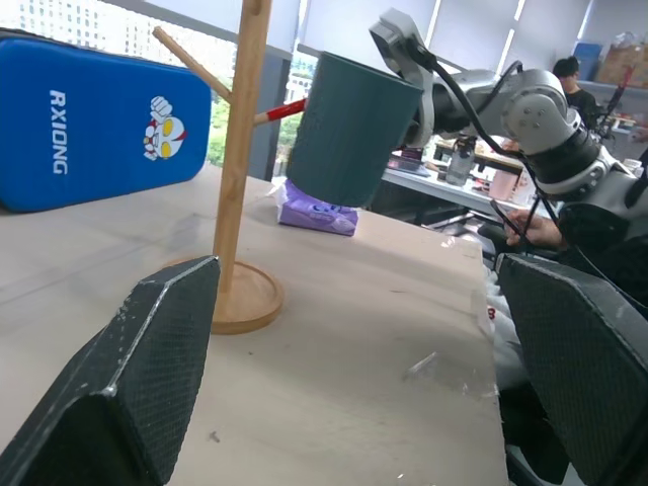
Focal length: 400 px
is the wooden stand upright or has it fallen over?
the wooden stand is upright.
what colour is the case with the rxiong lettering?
blue with white lettering
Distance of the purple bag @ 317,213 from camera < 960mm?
Yes.
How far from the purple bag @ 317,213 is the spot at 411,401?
329mm.
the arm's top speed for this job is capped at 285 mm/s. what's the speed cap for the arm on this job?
the arm is capped at 285 mm/s.
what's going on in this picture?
a robot arm is at a table next to a wooden stand with pegs, with a dark green cup by one of the pegs, a blue case and a purple packet nearby, and a workspace in the background.
